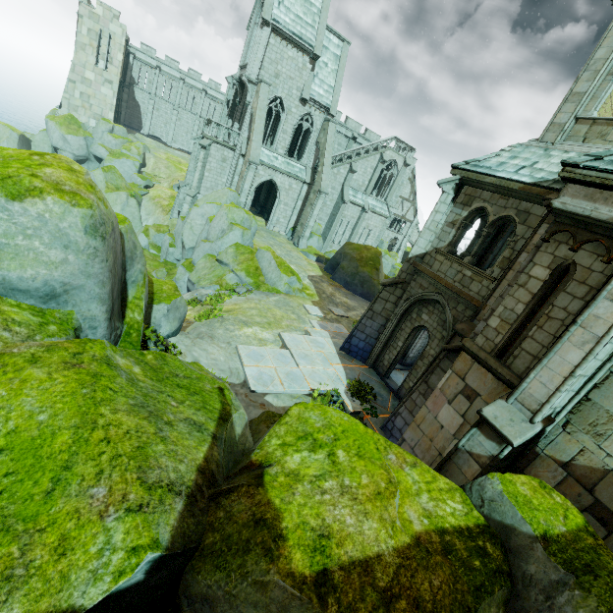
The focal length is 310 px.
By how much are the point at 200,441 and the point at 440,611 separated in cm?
237

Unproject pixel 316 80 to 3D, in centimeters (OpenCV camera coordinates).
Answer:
(95, -2078, 2899)

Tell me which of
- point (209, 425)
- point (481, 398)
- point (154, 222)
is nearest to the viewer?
point (209, 425)

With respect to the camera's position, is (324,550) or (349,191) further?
(349,191)

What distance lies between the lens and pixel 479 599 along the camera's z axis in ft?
8.33

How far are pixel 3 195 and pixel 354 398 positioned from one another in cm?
1034

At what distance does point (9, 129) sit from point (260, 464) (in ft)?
167

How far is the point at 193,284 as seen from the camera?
20.7 meters

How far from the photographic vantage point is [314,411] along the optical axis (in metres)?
3.78

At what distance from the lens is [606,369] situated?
17.9 ft

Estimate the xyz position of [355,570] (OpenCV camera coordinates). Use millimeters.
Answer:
(361, 1954, 2313)

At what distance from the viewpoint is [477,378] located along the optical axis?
7.51 m

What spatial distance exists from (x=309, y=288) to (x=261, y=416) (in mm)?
15885

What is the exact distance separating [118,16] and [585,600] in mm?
57069

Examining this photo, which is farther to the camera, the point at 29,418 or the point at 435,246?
the point at 435,246

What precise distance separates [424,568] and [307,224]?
96.7 feet

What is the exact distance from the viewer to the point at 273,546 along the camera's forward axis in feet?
7.38

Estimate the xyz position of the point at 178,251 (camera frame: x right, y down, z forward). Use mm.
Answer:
(-11176, -4750, 27526)

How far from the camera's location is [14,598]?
66.8 inches

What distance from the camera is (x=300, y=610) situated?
6.81 ft

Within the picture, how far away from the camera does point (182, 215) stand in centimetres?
3002

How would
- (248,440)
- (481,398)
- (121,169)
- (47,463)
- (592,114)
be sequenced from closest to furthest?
(47,463), (248,440), (481,398), (592,114), (121,169)
